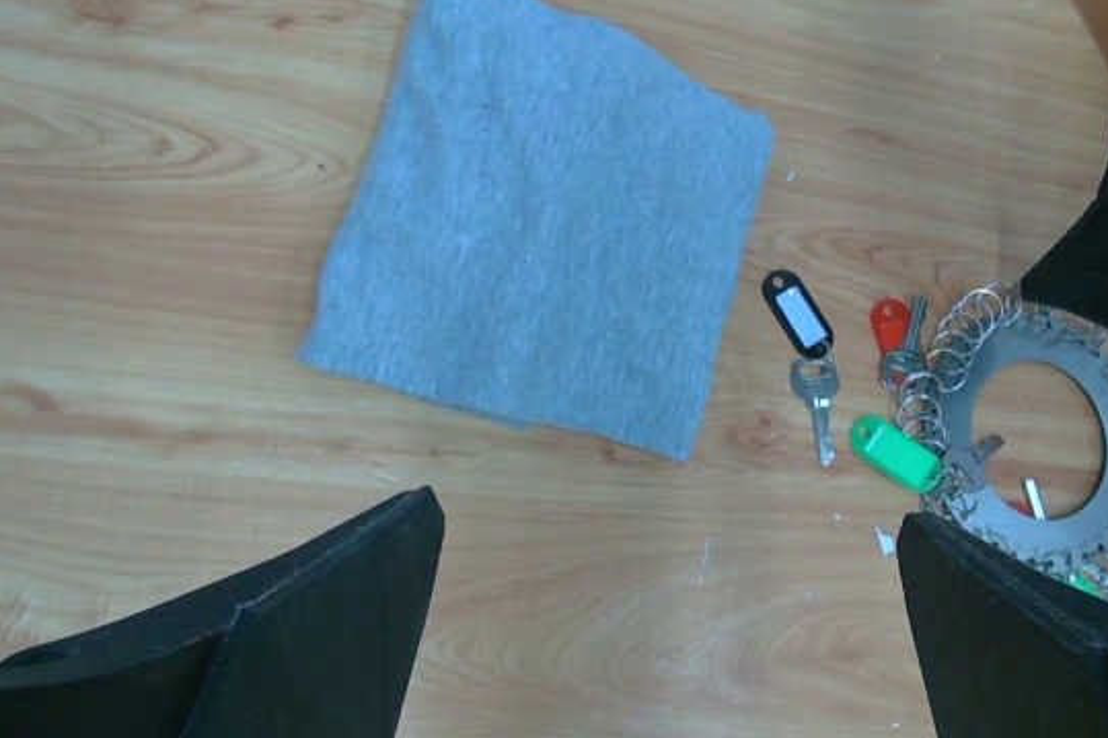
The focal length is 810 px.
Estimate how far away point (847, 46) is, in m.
0.436
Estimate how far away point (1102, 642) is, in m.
0.083
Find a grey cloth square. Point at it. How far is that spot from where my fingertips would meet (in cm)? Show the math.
Where the fingertips would meet: at (664, 518), depth ≈ 14.9 cm
Grey cloth square: at (535, 262), depth ≈ 33.4 cm
Forward = object depth − fingertip depth = 33.4 − 14.9 = 18.5 cm
Right of the fingertips ≈ -5.5 cm
Down from the fingertips ≈ -8.4 cm
Distance = √(forward² + right² + down²) = √(18.5² + (-5.5)² + (-8.4)²) = 21.0 cm
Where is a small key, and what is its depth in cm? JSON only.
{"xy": [813, 379], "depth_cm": 39.7}
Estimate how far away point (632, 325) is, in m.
0.353
